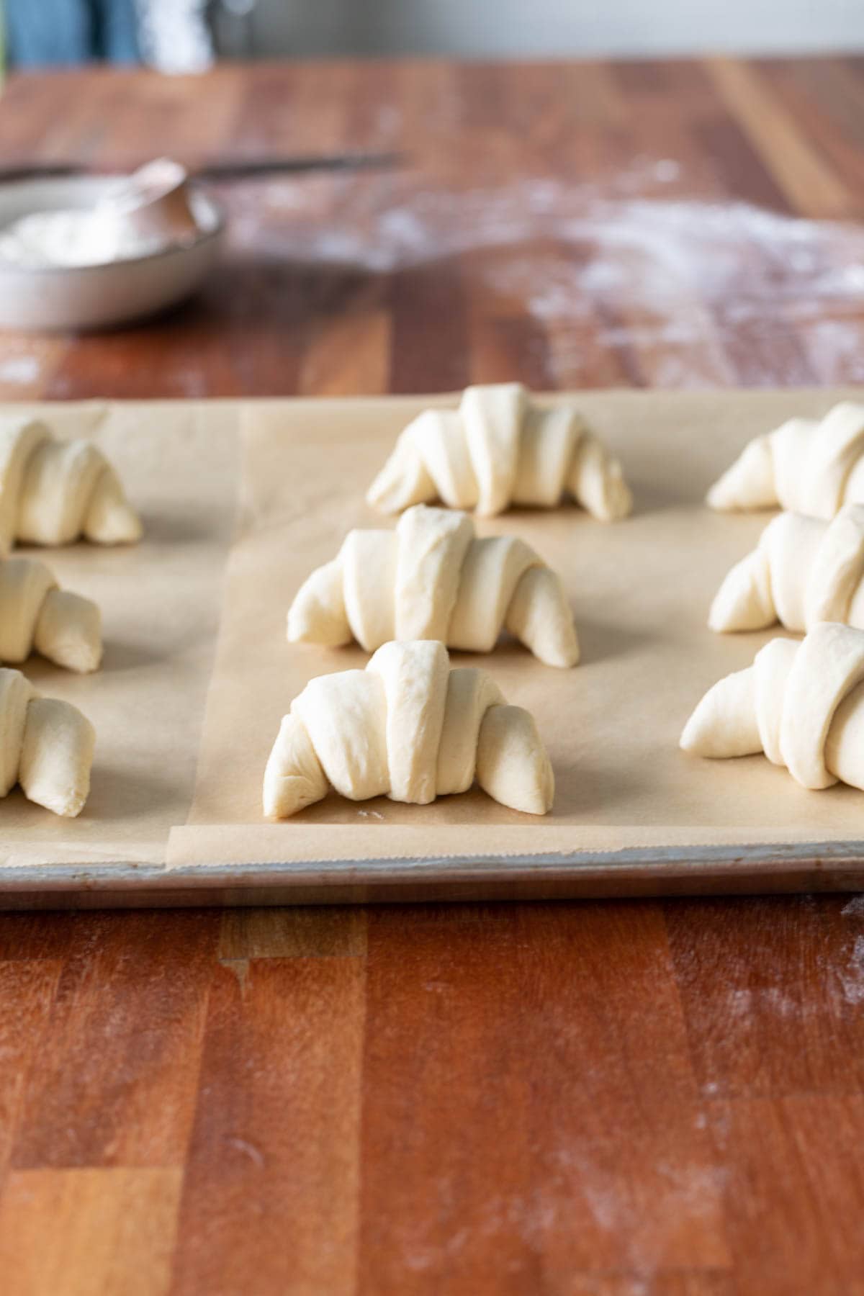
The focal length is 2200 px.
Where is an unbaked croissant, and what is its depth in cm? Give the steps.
Position in the image: (407, 738)
Opposite edges: (277, 738), (539, 738)
Apparent span = 539 - 277 = 262 px
Actual span: about 9.7 cm
Depth = focal length * actual span / apparent span = 2200 * 9.7 / 262 = 81.5 cm
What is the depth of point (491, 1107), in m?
0.713
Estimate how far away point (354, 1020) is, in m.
0.745
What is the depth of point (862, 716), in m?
0.809
